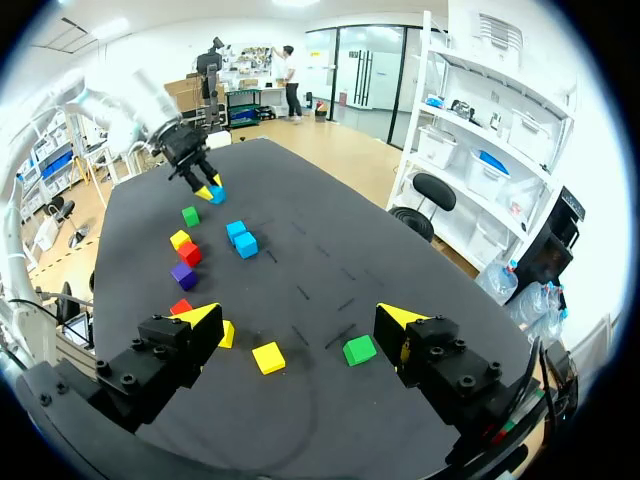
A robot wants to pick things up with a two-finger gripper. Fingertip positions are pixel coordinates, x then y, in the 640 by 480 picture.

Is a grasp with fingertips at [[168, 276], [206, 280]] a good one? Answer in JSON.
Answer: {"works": true}

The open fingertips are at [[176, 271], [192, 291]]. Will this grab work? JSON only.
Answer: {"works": true}

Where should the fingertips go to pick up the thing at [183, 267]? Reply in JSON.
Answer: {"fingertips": [[165, 281], [209, 275]]}

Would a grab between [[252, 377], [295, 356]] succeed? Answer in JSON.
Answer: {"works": true}

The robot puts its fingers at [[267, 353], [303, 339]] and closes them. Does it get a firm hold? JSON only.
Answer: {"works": false, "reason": "finger_hits_object"}

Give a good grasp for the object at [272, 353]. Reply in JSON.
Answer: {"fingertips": [[251, 367], [288, 353]]}

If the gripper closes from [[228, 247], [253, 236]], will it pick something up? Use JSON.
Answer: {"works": true}

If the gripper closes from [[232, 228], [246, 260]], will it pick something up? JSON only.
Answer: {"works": true}

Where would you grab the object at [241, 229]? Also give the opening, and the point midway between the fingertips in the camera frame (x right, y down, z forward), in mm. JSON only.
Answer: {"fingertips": [[223, 248], [256, 232]], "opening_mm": 72, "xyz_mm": [-123, 14, 383]}

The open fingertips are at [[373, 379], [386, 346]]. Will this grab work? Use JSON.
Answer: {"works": false, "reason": "misses"}

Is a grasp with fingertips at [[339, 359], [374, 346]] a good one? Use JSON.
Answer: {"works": true}

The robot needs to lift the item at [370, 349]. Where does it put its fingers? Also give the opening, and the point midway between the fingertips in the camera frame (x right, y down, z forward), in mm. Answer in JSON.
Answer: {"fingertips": [[343, 329], [365, 379]], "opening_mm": 79, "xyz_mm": [64, 160, 241]}

